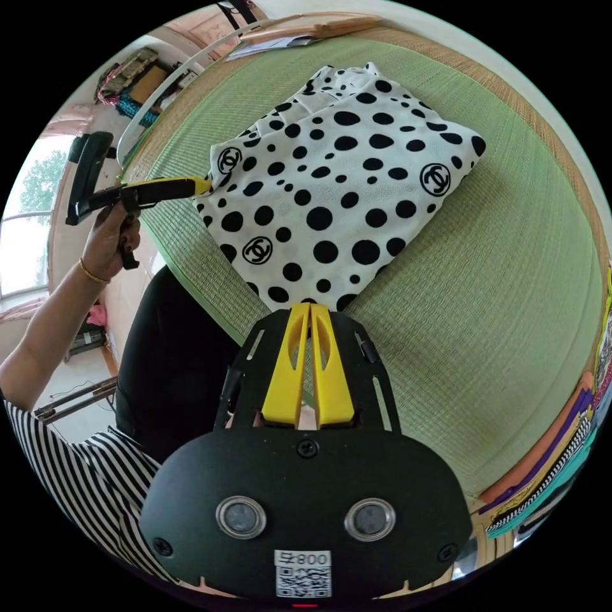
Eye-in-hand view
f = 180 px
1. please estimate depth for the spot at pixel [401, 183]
11.1 cm
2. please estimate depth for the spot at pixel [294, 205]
13.8 cm
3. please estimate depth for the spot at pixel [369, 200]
12.2 cm
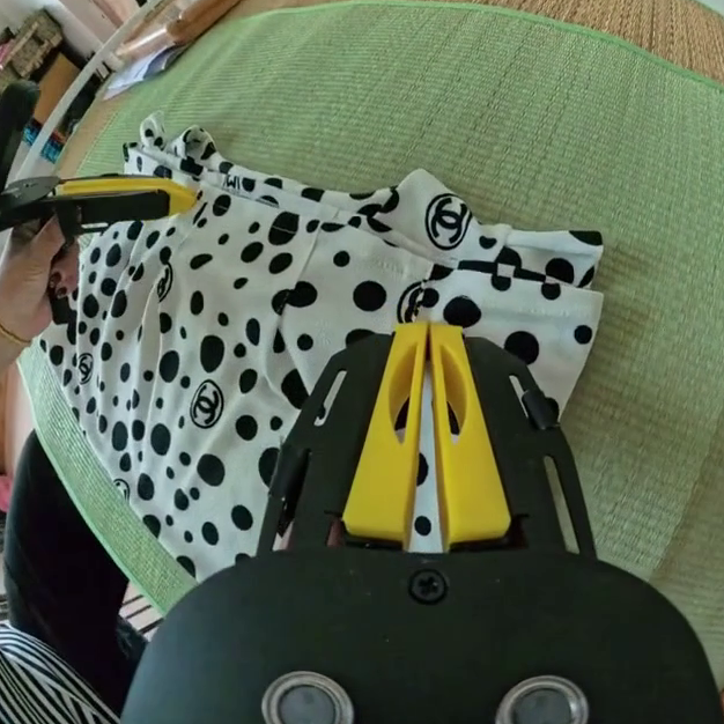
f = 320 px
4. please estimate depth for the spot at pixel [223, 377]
24.0 cm
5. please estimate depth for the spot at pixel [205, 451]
24.2 cm
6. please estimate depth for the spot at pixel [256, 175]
25.9 cm
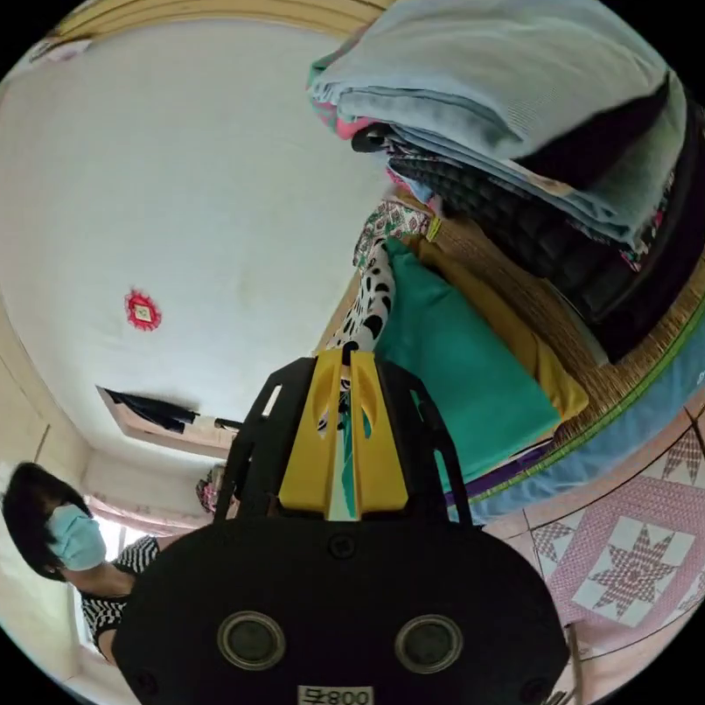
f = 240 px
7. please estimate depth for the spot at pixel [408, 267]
34.9 cm
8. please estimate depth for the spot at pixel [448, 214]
51.8 cm
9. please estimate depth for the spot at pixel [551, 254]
14.4 cm
